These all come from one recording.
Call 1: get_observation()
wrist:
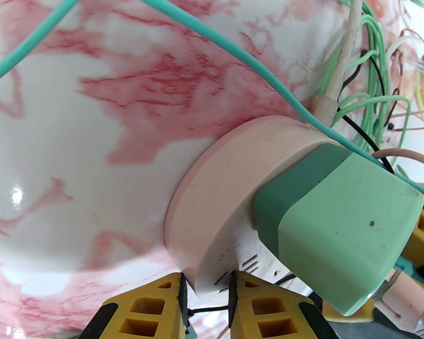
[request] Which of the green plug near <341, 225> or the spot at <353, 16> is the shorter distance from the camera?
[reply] green plug near <341, 225>
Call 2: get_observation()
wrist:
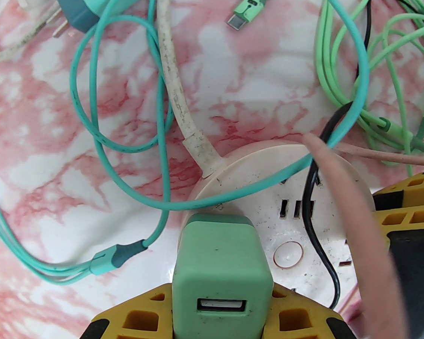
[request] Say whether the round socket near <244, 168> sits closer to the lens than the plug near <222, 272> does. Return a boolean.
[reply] False
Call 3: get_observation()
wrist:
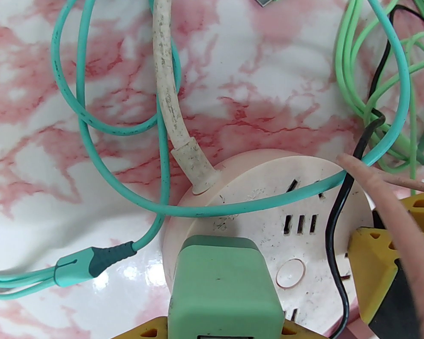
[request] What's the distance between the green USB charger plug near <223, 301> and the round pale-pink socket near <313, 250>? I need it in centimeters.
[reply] 6.9
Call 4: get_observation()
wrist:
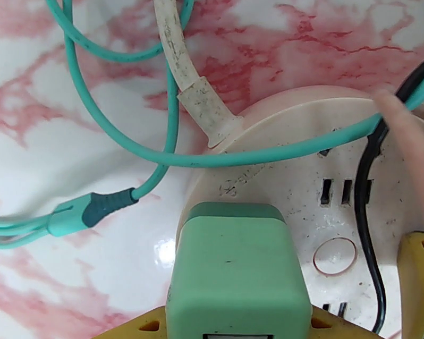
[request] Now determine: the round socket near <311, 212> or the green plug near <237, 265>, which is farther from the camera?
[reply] round socket
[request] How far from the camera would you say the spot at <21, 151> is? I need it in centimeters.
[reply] 13.9
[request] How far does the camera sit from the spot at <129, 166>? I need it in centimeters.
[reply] 13.5
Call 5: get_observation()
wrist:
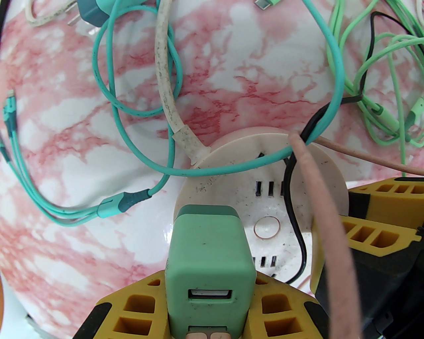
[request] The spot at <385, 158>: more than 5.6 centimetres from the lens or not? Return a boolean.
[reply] True
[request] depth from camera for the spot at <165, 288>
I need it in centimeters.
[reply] 7.1
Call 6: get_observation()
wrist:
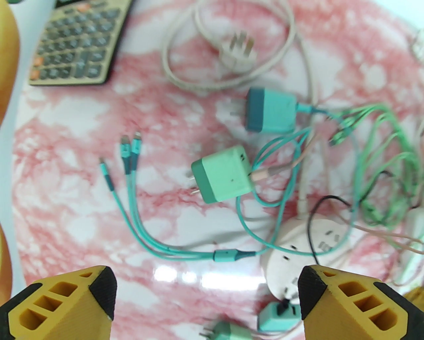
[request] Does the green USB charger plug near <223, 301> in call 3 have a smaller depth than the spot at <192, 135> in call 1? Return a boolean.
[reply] True
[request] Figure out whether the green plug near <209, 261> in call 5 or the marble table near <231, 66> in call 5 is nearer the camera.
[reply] green plug
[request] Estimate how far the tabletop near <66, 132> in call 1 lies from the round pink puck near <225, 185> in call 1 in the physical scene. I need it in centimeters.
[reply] 5.3
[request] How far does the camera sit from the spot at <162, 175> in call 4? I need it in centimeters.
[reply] 12.9
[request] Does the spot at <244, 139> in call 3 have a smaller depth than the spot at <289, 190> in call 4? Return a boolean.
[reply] False
